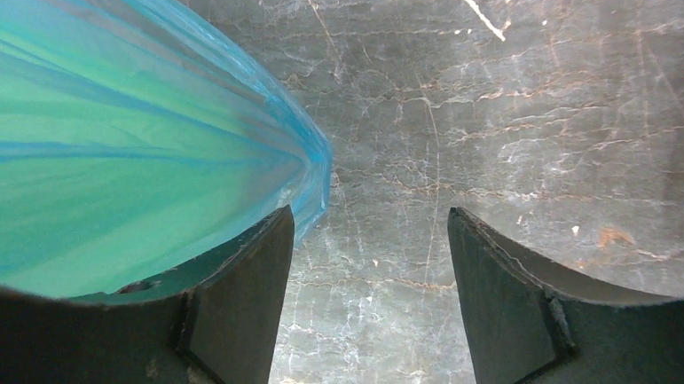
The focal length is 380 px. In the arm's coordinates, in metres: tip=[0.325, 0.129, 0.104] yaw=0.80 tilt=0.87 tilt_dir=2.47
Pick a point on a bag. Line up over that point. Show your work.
Bag: at (134, 136)
Going straight down, the gripper lands at: (388, 195)
Error right in the image: about -0.164 m
Error up in the image: about 0.038 m
Image right, in the arm's axes = (cos(yaw), sin(yaw)) = (cos(0.80), sin(0.80)) = (0.697, 0.717)
Image up, in the arm's axes = (-sin(yaw), cos(yaw)) = (-0.717, 0.697)
Move = error right * image right + error up * image up = -0.164 * (0.697, 0.717) + 0.038 * (-0.717, 0.697) = (-0.142, -0.091) m
New position = tip + move = (0.325, 0.129) + (-0.142, -0.091) = (0.183, 0.038) m
Distance to move = sqrt((-0.142)^2 + (-0.091)^2) = 0.169 m
Lined up to begin with (within 0.02 m)? 0.169 >= 0.02, so no
